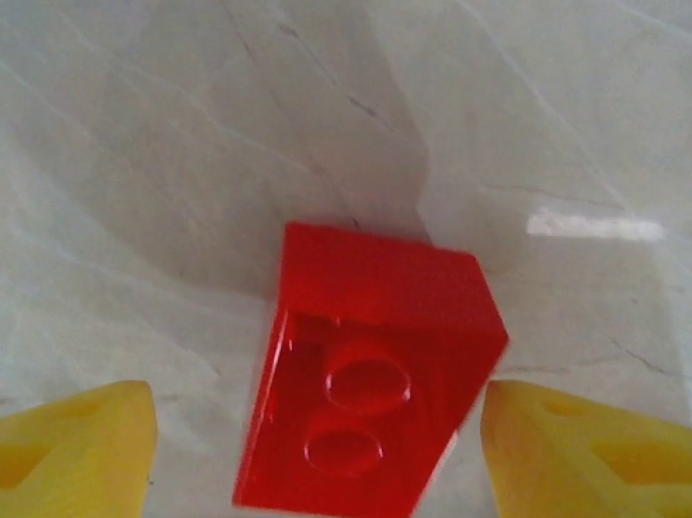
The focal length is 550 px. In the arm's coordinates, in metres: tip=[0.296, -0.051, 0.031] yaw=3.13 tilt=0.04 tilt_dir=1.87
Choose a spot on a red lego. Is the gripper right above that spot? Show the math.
Red lego: at (365, 375)
Going straight down, the gripper lands at: (319, 409)
Offset right in the picture ≈ 0.006 m
Offset up in the picture ≈ 0.018 m
Picture right, in the arm's axes = (cos(yaw), sin(yaw)) = (cos(3.13), sin(3.13)) = (-1.000, 0.012)
Picture up, in the arm's axes = (-sin(yaw), cos(yaw)) = (-0.012, -1.000)
Move = offset right × picture right + offset up × picture up = 0.006 × (-1.000, 0.012) + 0.018 × (-0.012, -1.000) = (-0.006, -0.018) m
New position = tip + move = (0.296, -0.051) + (-0.006, -0.018) = (0.290, -0.069) m
Distance to move = √((-0.006)² + (-0.018)²) = 0.019 m
Lined up (within 0.02 m)? 0.019 < 0.02, so yes
